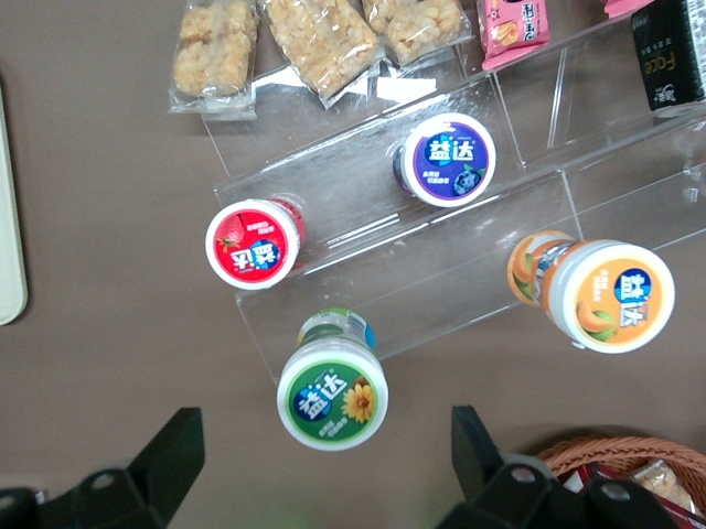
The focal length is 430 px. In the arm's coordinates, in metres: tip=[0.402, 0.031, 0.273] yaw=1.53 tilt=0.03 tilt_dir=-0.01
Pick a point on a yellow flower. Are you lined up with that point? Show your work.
Yellow flower: at (359, 399)
Going straight down, the gripper lands at: (338, 358)
Offset right in the picture: about 0.010 m
Offset up in the picture: about -0.021 m
Picture right, in the arm's axes = (cos(yaw), sin(yaw)) = (cos(1.53), sin(1.53)) = (0.041, 0.999)
Picture up, in the arm's axes = (-sin(yaw), cos(yaw)) = (-0.999, 0.041)
Move = offset right * picture right + offset up * picture up = 0.010 * (0.041, 0.999) + (-0.021) * (-0.999, 0.041) = (0.021, 0.009) m
Goal = tip + move = (0.402, 0.031) + (0.021, 0.009) = (0.423, 0.040) m
Distance to move = sqrt(0.021^2 + 0.009^2) = 0.023 m
Lined up (within 0.02 m)? 0.023 >= 0.02, so no
